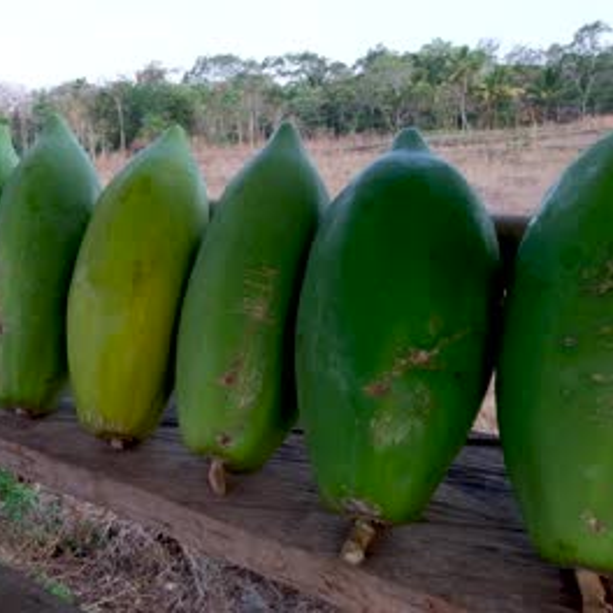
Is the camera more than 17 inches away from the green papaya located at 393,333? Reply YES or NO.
YES
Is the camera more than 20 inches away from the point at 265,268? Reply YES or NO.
YES
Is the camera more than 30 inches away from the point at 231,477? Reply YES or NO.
YES
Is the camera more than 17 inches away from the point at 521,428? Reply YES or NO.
YES
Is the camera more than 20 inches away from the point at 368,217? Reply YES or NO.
YES
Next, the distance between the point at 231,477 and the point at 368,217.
I get 28.2 centimetres.
